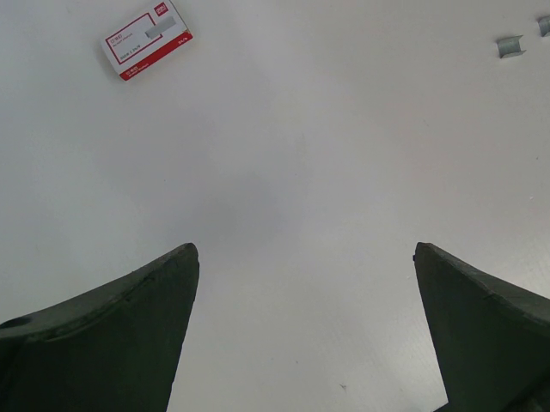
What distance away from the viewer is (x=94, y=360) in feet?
0.27

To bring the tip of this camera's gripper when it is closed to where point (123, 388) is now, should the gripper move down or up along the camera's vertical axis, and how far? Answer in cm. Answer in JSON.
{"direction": "down", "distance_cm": 2.6}

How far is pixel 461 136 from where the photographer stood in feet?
0.91

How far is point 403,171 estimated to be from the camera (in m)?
0.28

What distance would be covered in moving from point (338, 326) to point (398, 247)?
0.254 feet

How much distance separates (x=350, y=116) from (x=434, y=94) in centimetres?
6.8

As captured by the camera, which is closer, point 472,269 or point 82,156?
point 472,269

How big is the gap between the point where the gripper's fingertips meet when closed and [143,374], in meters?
0.07

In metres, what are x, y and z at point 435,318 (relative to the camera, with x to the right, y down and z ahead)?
(0.055, 0.039, 0.122)

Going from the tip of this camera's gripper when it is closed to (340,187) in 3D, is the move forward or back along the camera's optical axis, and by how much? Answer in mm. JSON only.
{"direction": "forward", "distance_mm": 143}

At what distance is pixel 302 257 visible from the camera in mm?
293

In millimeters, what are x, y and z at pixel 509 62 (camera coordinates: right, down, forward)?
(184, -113, 273)

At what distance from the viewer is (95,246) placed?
1.070ft

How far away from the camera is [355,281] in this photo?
11.21 inches

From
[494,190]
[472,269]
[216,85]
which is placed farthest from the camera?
[216,85]

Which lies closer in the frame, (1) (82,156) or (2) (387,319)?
(2) (387,319)

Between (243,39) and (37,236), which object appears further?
(37,236)

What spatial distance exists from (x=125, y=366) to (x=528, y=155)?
29.9 centimetres

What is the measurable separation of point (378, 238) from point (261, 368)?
0.14 metres

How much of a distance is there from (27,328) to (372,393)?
26.7 cm

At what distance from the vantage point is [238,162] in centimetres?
30.8

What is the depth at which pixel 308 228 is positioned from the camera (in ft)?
0.96

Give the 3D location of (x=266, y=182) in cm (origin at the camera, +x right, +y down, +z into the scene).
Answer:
(-0.6, -1.9, 30.2)

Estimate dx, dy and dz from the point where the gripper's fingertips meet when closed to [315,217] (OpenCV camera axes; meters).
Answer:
(0.020, -0.009, 0.145)

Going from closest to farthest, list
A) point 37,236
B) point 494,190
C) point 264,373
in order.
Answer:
1. point 494,190
2. point 264,373
3. point 37,236

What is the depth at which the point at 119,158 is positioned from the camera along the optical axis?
32.7 cm

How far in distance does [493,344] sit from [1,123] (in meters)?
0.41
